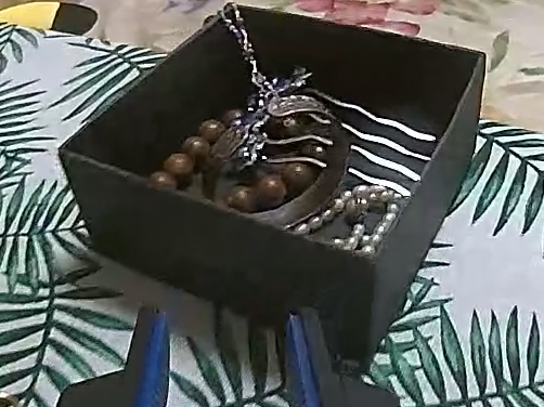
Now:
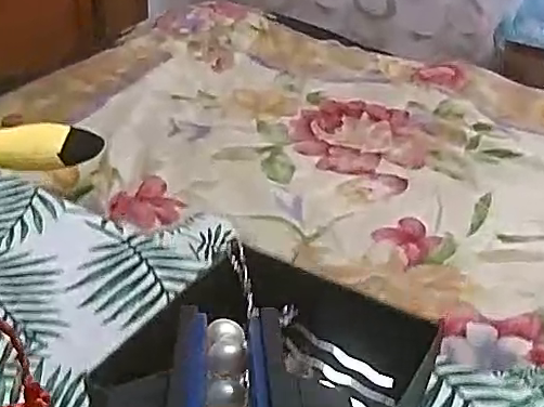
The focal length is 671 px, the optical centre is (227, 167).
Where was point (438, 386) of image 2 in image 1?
[487, 148]
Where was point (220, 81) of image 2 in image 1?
out of view
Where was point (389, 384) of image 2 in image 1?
[428, 140]
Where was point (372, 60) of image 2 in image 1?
out of view
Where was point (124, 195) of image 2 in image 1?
hidden
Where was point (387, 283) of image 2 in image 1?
hidden
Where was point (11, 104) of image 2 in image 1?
out of view
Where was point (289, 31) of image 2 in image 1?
out of view
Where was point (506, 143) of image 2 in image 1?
out of view
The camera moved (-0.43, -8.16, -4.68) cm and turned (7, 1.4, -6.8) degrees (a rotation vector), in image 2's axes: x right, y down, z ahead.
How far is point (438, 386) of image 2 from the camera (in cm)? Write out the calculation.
Match in image 1: (487, 148)
Lens distortion: too large to triangulate
Depth by eye ≈ 35.2 cm
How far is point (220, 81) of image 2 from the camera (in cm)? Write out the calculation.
Match in image 1: out of view, so can't triangulate
Depth by eye ≈ 135.0 cm
